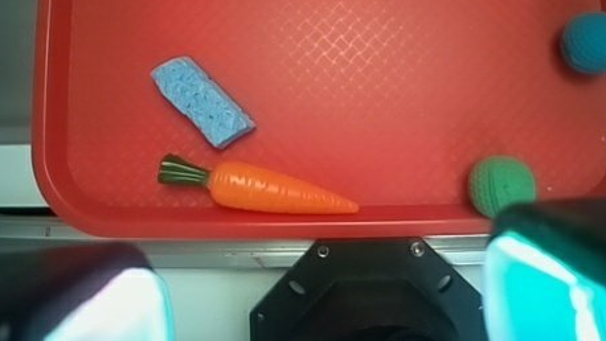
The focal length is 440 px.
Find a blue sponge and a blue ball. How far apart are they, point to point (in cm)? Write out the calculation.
Blue sponge: pixel (201, 102), depth ≈ 29.7 cm
Blue ball: pixel (592, 41), depth ≈ 29.1 cm
Offset in the image plane ≈ 26.9 cm
Depth offset = 29.7 − 29.1 = 0.6 cm
Distance = √(offset in the image plane² + depth offset²) = √(26.9² + 0.6²) = 26.9 cm
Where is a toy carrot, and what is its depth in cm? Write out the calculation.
Pixel: (259, 185)
Edges: (158, 174), (354, 202)
Apparent span = √((354 − 158)² + (202 − 174)²) = 198 px
Physical span ≈ 13.5 cm
Distance from the camera = focal length × physical span ÷ apparent span = 440 × 13.5 ÷ 198 = 30.0 cm
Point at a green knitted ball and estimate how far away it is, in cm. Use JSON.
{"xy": [502, 185], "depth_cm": 27.6}
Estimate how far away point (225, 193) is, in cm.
28.6
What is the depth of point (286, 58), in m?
0.316
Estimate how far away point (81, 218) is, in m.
0.288
